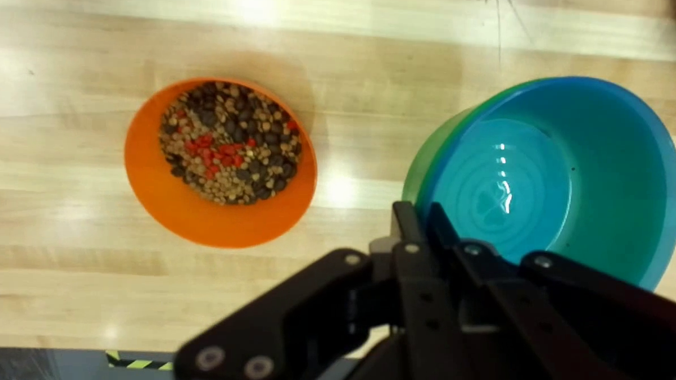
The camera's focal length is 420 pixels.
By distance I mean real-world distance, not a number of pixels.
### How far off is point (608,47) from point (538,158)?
about 14.2 cm

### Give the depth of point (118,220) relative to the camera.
about 33.2 cm

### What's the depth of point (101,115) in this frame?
about 29.1 cm

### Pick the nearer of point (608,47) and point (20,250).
point (608,47)

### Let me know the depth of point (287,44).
about 27.1 cm

